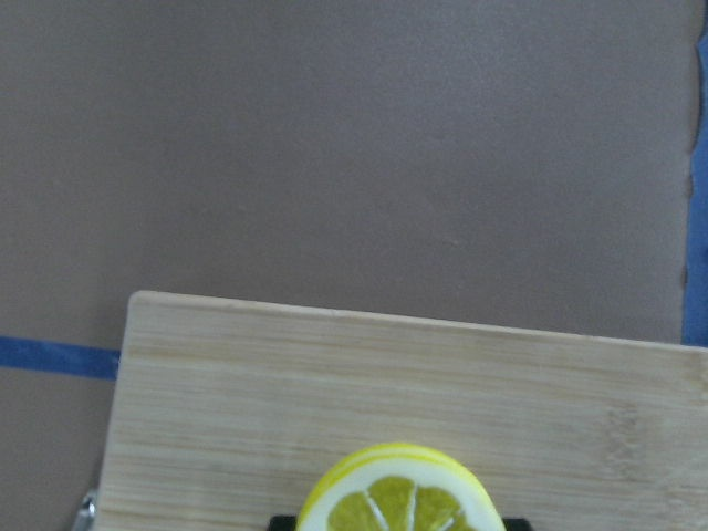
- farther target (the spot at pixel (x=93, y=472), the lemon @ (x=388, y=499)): the spot at pixel (x=93, y=472)
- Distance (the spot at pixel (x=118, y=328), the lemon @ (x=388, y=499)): 0.110 metres
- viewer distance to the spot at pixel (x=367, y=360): 0.157 metres
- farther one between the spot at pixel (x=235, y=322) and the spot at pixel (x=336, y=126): the spot at pixel (x=336, y=126)
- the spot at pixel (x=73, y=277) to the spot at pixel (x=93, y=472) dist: 0.067 metres
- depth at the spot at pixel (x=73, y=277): 0.180 metres
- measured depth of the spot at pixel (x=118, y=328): 0.177 metres
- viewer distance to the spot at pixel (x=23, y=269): 0.180 metres
